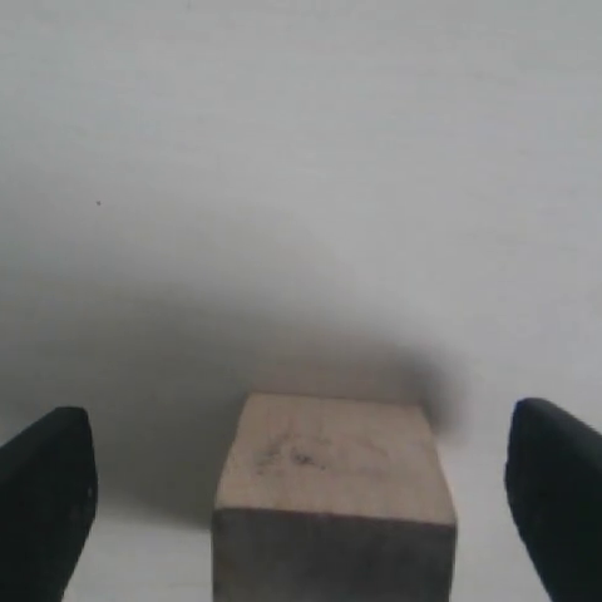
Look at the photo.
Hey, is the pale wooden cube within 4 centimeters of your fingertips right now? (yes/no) yes
